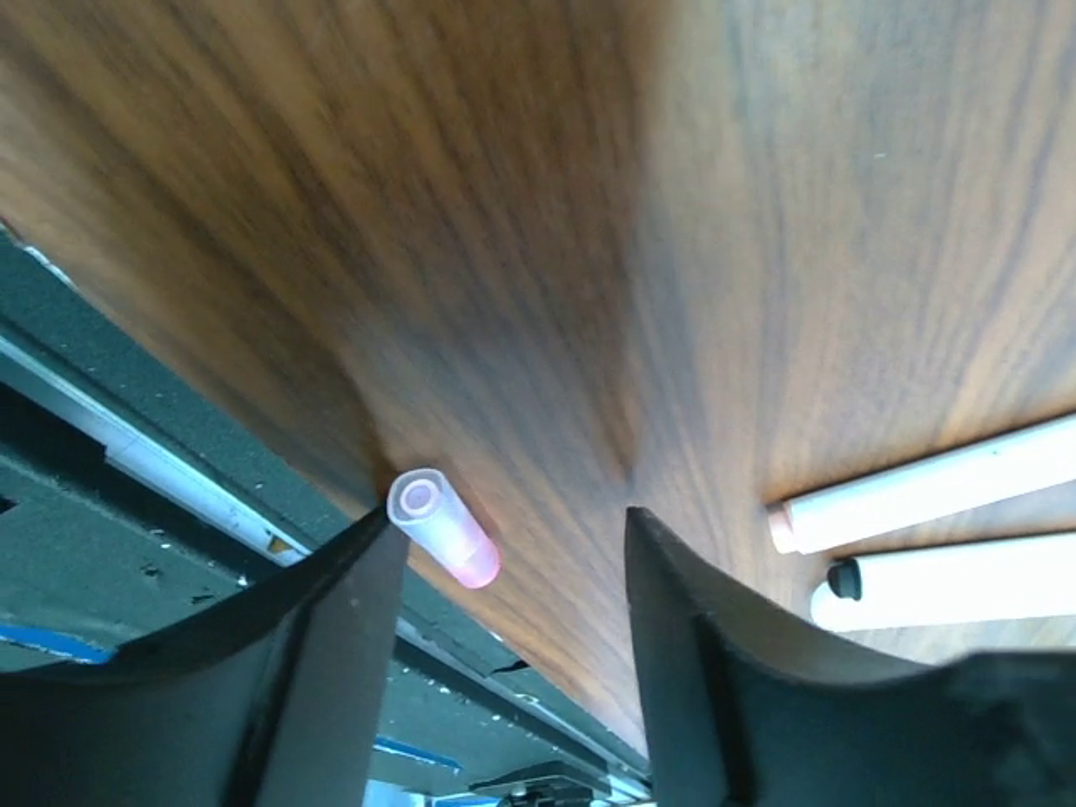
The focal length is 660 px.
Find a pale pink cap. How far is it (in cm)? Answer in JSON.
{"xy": [427, 508], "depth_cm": 13.3}
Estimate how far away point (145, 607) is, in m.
0.17
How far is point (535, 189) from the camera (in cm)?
8.4
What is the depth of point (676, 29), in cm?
7.0
